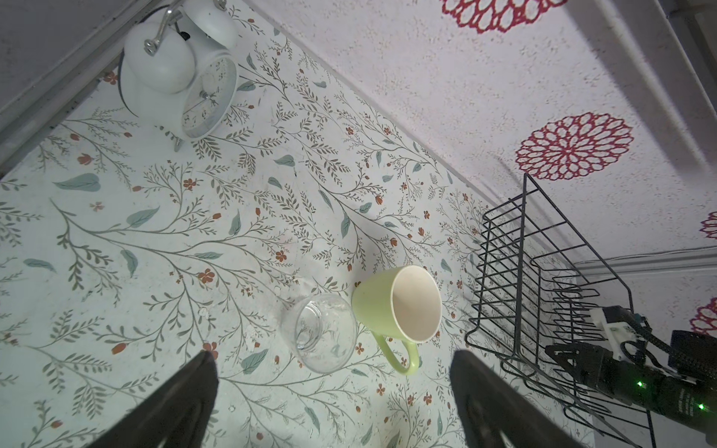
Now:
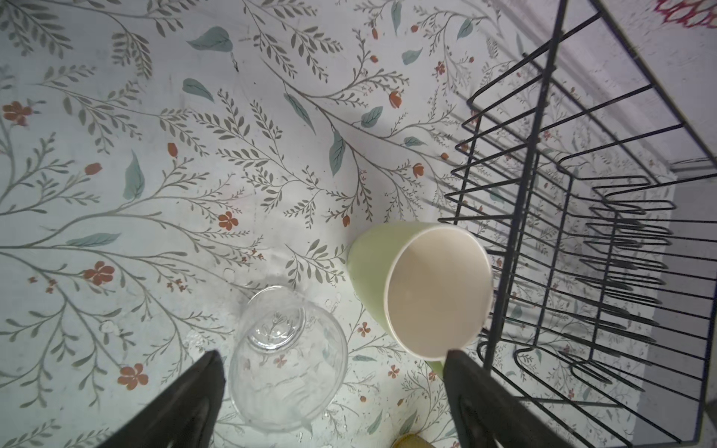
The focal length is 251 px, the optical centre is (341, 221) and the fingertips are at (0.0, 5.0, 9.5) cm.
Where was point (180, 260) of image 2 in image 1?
[251, 275]
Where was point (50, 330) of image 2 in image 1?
[171, 307]
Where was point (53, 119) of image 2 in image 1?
[204, 189]
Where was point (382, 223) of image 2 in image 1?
[372, 272]
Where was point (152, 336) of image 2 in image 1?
[226, 324]
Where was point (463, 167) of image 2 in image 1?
[421, 244]
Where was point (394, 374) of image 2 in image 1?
[381, 392]
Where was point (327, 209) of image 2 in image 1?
[338, 258]
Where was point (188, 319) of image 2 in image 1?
[249, 316]
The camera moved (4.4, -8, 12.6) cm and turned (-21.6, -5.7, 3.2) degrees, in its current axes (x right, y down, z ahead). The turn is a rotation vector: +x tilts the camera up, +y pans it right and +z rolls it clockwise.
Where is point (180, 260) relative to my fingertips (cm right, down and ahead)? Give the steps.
Same point in image 1: (251, 275)
Lens distortion: small
With the camera's turn undone = (251, 275) rotated by (21.6, 5.7, -3.2) degrees = (280, 183)
Disparity in x = 280 - 180 = 100 px
Pixels from centre = 280 - 341 = -61 px
Depth = (focal length · move right - pixels from centre · move ahead) / disparity = (251 · 4.4 - (-61) · 12.6) / 100 = (1104.4 - (-768.6)) / 100 = 1873 / 100 = 18.7 cm
Right of the camera ≈ -12.0 cm
Down from the camera ≈ 2.7 cm
Offset = (right, down, depth) - fingertips = (-12.0, 2.7, 18.7) - (0.0, 5.0, 9.5) = (-12.0, -2.3, 9.2) cm
Between the fingers? no
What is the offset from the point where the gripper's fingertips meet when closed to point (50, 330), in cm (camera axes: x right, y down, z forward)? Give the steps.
Same point in image 1: (171, 307)
Lens distortion: small
With the camera's turn undone = (171, 307) rotated by (21.6, 5.7, -3.2) degrees = (215, 215)
Disparity in x = 215 - 50 = 165 px
Pixels from centre = 215 - 341 = -126 px
Depth = (focal length · move right - pixels from centre · move ahead) / disparity = (251 · 4.4 - (-126) · 12.6) / 165 = (1104.4 - (-1587.6)) / 165 = 2692 / 165 = 16.3 cm
Right of the camera ≈ -19.0 cm
Down from the camera ≈ 6.7 cm
Offset = (right, down, depth) - fingertips = (-19.0, 6.7, 16.3) - (0.0, 5.0, 9.5) = (-19.0, 1.7, 6.8) cm
Between the fingers? no
